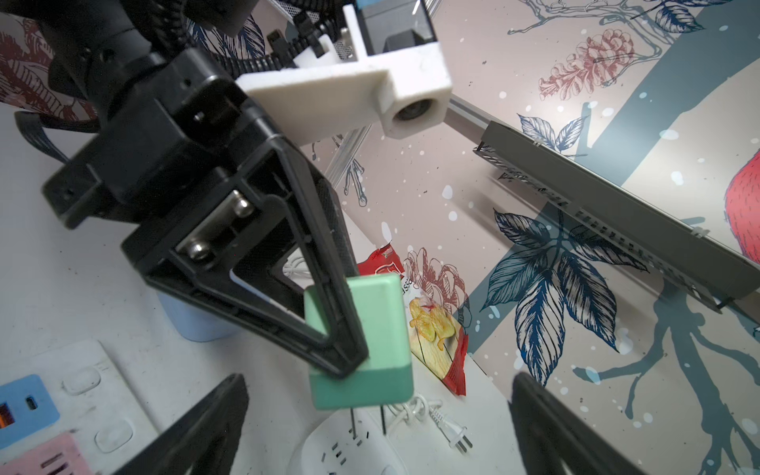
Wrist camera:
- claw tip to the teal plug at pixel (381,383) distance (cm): 0.7
